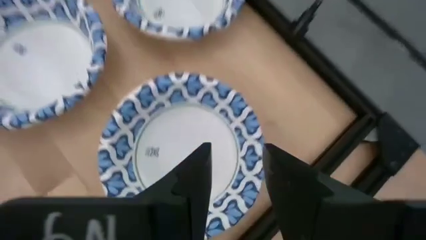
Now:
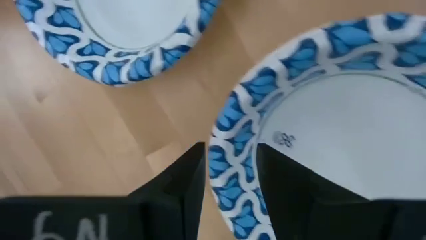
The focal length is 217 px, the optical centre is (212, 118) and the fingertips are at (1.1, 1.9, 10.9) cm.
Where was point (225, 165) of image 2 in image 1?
[110, 163]
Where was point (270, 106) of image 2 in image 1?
[138, 129]
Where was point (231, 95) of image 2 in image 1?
[110, 116]
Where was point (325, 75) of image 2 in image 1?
[164, 107]
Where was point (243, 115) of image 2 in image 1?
[119, 128]
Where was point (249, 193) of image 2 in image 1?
[133, 189]
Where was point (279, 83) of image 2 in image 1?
[140, 111]
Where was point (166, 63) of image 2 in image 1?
[67, 106]
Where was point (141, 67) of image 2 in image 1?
[47, 109]
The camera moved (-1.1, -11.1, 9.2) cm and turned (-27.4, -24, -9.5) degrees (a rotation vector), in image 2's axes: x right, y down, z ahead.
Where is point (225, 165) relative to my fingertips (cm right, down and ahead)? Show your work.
Match in image 1: (110, 163)
Lens distortion: small
Without the rotation = (110, 163) rotated by (27.4, 24, 9.5) degrees = (210, 48)
Shift in y = 48 - 165 = -117 px
Pixels from centre = 48 - 118 = -70 px
Depth = (focal length * move down - pixels from centre * move ahead) / shift = (217 * (-11.1) - (-70) * 9.2) / (-117) = (-2408.7 - (-644)) / (-117) = -1764.7 / (-117) = 15.1 cm
Right of the camera = (x - centre x) * depth / focal length = (225 - 212) * 15.1 / 217 = 0.9 cm
Down from the camera = (y - centre y) * depth / focal length = (165 - 118) * 15.1 / 217 = 3.3 cm
Offset = (right, down, depth) - fingertips = (0.9, 3.3, 15.1) - (1.1, 1.9, 10.9) = (-0.2, 1.4, 4.2) cm
If I closed now, would that point be between the fingertips? no
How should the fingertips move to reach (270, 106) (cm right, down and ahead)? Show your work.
Match in image 1: (138, 129)
Lens distortion: small
Without the rotation = (138, 129) rotated by (27.4, 24, 9.5) degrees = (239, 15)
Shift in y = 15 - 106 = -91 px
Pixels from centre = 15 - 118 = -103 px
Depth = (focal length * move down - pixels from centre * move ahead) / shift = (217 * (-11.1) - (-103) * 9.2) / (-91) = (-2408.7 - (-947.6)) / (-91) = -1461.1 / (-91) = 16.1 cm
Right of the camera = (x - centre x) * depth / focal length = (270 - 212) * 16.1 / 217 = 4.3 cm
Down from the camera = (y - centre y) * depth / focal length = (106 - 118) * 16.1 / 217 = -0.9 cm
Offset = (right, down, depth) - fingertips = (4.3, -0.9, 16.1) - (1.1, 1.9, 10.9) = (3.2, -2.8, 5.2) cm
If I closed now, would that point be between the fingertips? no
